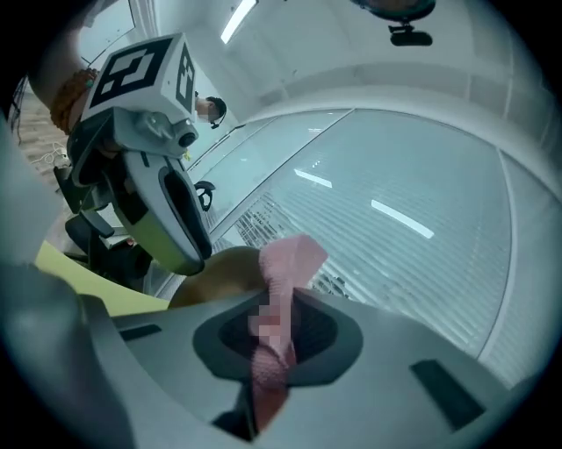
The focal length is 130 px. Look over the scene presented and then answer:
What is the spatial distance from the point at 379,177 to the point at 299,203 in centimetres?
33.0

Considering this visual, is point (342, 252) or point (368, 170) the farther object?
point (368, 170)

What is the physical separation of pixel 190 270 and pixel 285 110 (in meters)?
2.131

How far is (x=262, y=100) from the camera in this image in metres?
2.695

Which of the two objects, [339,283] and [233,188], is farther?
[233,188]

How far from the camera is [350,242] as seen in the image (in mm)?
357

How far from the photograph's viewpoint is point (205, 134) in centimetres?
253.6

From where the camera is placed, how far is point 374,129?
0.567 m

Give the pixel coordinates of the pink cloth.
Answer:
(285, 263)

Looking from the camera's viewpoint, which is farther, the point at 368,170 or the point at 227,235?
the point at 227,235

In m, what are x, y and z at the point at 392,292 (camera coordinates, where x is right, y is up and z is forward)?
(0.269, -0.169, 0.241)

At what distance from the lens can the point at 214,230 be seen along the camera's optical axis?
672 millimetres

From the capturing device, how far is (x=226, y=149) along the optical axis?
1.591 m

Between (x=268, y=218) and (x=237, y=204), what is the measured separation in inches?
9.27

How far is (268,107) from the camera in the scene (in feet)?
7.750

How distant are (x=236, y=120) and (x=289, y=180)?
3.364m

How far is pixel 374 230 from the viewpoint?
34.0 cm

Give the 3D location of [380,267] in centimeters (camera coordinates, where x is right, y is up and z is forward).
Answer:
(25.7, -11.7, 28.5)
